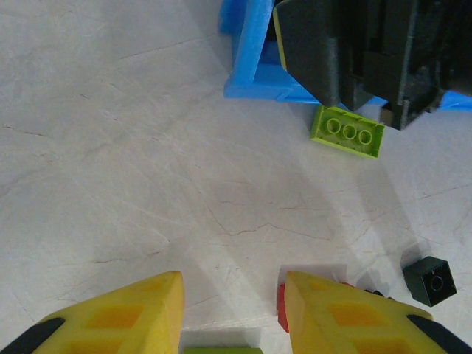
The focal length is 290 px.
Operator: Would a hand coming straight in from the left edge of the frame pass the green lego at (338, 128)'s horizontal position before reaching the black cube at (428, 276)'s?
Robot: yes
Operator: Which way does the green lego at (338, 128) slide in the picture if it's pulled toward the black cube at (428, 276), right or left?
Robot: right
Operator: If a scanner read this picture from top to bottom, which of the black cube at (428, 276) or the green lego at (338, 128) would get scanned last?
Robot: the black cube
